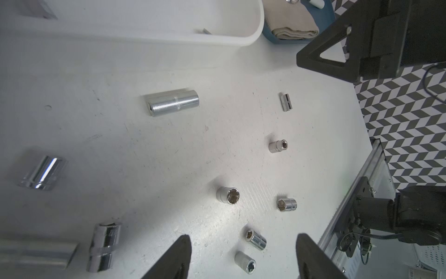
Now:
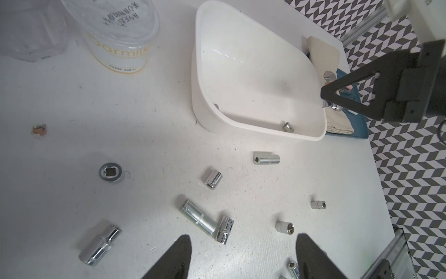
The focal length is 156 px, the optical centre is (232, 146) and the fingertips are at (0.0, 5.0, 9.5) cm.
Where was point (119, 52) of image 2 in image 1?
out of view
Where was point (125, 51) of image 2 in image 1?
out of view
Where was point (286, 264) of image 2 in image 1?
[242, 236]
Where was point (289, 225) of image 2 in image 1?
[233, 193]
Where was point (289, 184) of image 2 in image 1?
[230, 131]
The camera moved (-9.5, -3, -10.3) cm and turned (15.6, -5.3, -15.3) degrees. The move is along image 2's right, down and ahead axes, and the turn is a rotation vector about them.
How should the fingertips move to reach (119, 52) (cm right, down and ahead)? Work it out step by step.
In image 1: out of view, so can't triangulate
Depth ~ 15.7 cm
Right of the camera ~ -11.4 cm
Down from the camera ~ -8.9 cm
Offset = (right, down, depth) - fingertips = (-11.4, -8.9, 15.7) - (0.0, 5.0, 9.5) = (-11.4, -13.9, 6.2) cm
Is that point where the fingertips would close? no
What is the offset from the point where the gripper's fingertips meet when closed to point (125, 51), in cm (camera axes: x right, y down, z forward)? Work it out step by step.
In image 1: out of view, so can't triangulate
Depth ~ 15.7 cm
Right of the camera ~ -10.8 cm
Down from the camera ~ -8.9 cm
Offset = (right, down, depth) - fingertips = (-10.8, -8.9, 15.7) - (0.0, 5.0, 9.5) = (-10.8, -13.9, 6.2) cm
Is that point where the fingertips would close? no
